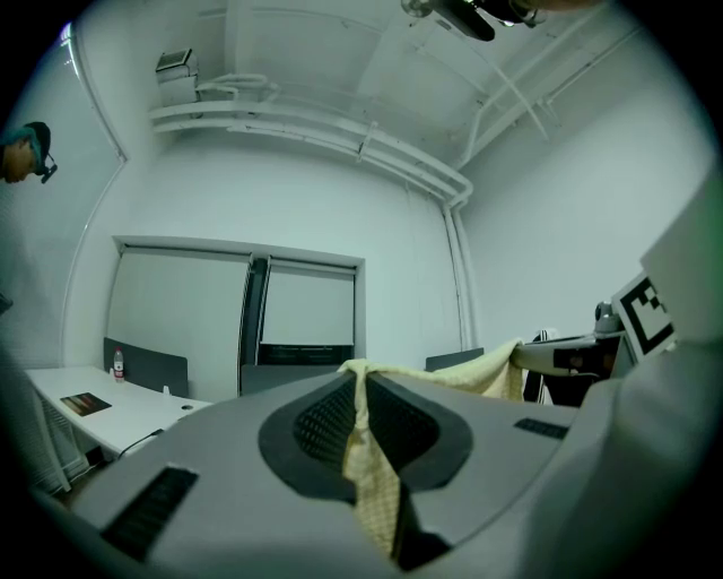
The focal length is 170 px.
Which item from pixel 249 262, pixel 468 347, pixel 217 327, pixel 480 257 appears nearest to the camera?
pixel 217 327

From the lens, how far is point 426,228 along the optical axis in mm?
1696

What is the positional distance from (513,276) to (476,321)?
591mm

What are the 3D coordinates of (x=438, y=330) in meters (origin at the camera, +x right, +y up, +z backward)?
(0.694, -0.381, -1.427)

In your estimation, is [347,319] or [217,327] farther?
[347,319]

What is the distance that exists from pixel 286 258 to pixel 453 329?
5.294ft

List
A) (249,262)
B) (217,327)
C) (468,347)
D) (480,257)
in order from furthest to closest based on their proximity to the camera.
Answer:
(480,257) → (468,347) → (249,262) → (217,327)

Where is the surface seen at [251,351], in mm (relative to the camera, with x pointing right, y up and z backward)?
(-774, -443, -1043)

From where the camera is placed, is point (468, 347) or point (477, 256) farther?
point (477, 256)

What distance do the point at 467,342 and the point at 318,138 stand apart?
231.6 centimetres

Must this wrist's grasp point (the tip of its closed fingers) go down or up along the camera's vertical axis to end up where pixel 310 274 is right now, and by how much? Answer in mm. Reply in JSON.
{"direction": "up", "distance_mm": 164}

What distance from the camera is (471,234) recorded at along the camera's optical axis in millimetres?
1812

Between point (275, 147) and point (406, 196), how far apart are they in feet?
4.755

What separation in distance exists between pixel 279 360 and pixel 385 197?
5.681 ft

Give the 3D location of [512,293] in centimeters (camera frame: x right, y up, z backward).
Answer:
(147.5, -5.0, -134.9)

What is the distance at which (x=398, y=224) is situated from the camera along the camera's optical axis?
5.096ft

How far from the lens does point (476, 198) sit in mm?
1753

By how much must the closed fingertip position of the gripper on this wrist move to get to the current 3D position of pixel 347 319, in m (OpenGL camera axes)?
(-0.118, -0.195, -1.229)

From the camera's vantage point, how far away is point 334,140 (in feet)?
3.967

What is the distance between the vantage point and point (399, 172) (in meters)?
1.538

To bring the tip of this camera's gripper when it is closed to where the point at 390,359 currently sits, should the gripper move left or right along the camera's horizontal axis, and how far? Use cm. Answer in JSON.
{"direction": "right", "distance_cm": 20.4}

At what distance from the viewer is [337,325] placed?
129.8 cm

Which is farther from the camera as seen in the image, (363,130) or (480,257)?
(480,257)

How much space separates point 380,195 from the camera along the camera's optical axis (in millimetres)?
1576

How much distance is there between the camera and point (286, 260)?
123.9 centimetres

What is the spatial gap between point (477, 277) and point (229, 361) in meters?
2.394

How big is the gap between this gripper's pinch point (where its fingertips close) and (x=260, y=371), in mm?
987
